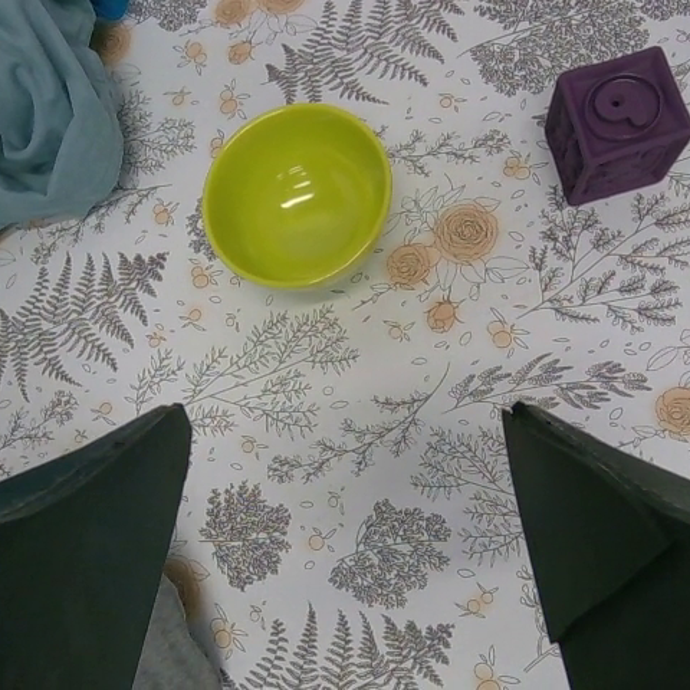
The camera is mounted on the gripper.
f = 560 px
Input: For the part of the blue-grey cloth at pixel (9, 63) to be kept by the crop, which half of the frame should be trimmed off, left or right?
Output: Right
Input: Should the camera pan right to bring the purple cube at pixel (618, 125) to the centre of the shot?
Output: Yes
